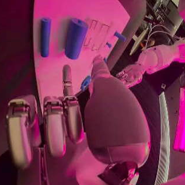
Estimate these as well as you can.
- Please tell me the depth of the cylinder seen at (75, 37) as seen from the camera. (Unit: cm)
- 11.4 cm
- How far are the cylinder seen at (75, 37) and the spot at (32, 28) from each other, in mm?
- 67 mm
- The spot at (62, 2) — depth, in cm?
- 7.8 cm
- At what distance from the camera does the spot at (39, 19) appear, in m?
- 0.072 m
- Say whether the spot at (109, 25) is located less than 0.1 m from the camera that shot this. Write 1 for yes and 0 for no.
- 0
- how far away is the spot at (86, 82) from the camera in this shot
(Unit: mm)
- 387 mm
